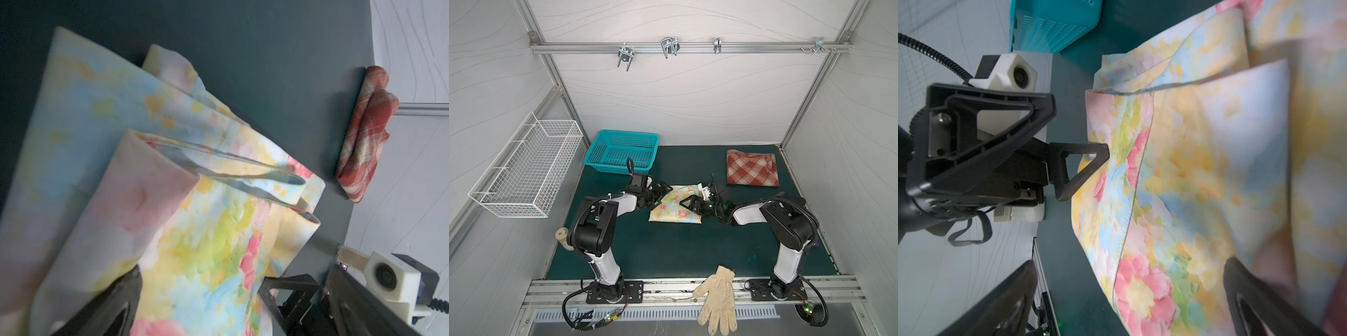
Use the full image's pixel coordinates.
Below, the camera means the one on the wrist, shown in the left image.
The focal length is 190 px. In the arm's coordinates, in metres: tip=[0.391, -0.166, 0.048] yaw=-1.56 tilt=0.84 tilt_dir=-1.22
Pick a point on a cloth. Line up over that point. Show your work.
Cloth: at (199, 240)
Where the gripper would land: (198, 256)
Gap right in the image: about 0.000 m
Gap up in the image: about 0.009 m
Image right, in the arm's axes = (cos(yaw), sin(yaw)) = (cos(-1.56), sin(-1.56)) = (0.011, -1.000)
Image up, in the arm's axes = (-sin(yaw), cos(yaw)) = (1.000, 0.011)
Move = gap right * image right + gap up * image up = 0.000 * (0.011, -1.000) + 0.009 * (1.000, 0.011) = (0.009, 0.000) m
New position = tip + move = (0.391, -0.166) + (0.009, 0.000) = (0.400, -0.166) m
Distance to move = sqrt(0.009^2 + 0.000^2) = 0.009 m
Lined up before moving (within 0.02 m)? 0.009 < 0.02, so yes
